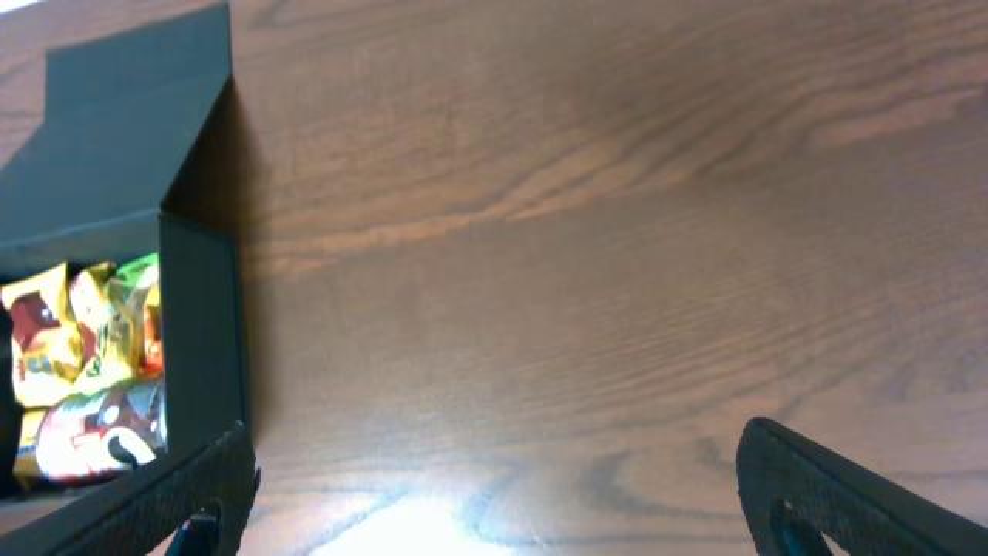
Operator: Please say distance from gripper finger tip until the yellow Apollo cake packet at <47, 342>.
Robot: 450 millimetres, roughly.
